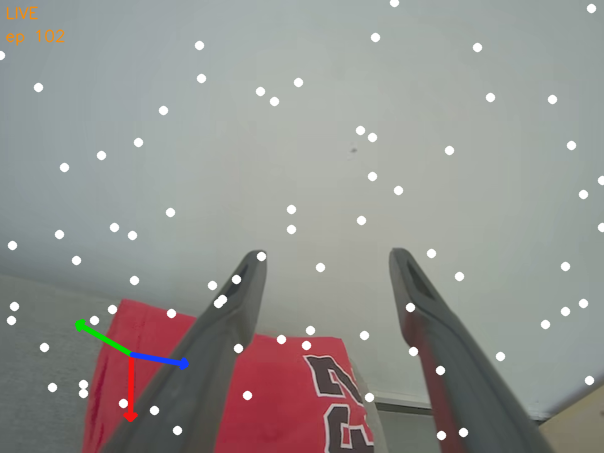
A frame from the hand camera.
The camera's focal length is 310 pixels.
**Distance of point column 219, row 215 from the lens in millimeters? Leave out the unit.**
409

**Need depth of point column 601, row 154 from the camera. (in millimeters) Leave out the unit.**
368

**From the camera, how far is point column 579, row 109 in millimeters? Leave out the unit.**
344

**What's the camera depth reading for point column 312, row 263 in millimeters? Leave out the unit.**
450

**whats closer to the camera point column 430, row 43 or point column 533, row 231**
point column 430, row 43

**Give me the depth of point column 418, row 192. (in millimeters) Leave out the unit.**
396

